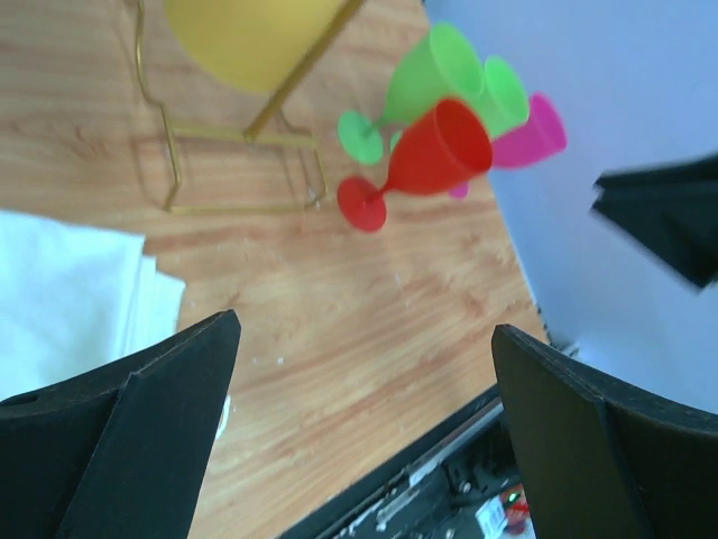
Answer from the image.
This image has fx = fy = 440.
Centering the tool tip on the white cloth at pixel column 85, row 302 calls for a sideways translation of 20.0 cm to the left.
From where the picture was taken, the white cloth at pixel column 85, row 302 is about 30.8 cm away.
